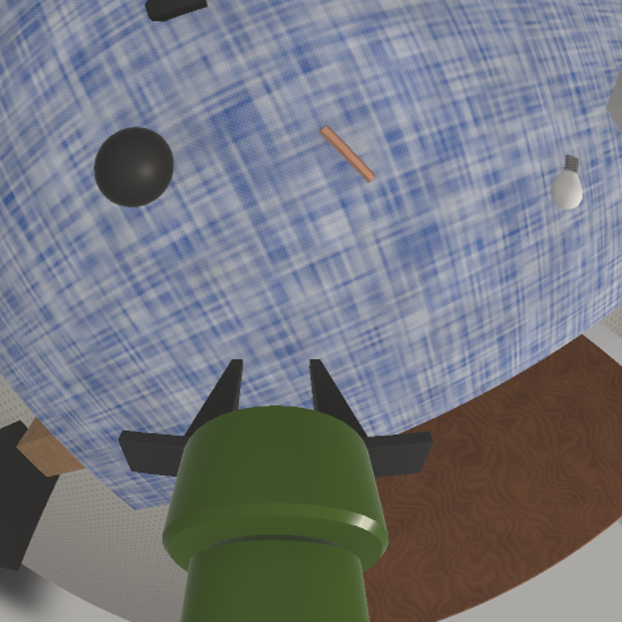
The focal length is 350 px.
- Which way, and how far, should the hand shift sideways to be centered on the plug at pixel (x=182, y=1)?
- left 1.9 inches
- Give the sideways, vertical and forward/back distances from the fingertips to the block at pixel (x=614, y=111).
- right 10.8 inches, up 6.9 inches and forward 2.6 inches
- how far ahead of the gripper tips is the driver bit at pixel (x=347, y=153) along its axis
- 2.3 inches
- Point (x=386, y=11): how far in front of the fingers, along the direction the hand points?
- 2.6 inches
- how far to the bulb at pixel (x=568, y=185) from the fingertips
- 9.0 inches
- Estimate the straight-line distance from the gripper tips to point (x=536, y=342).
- 9.6 inches
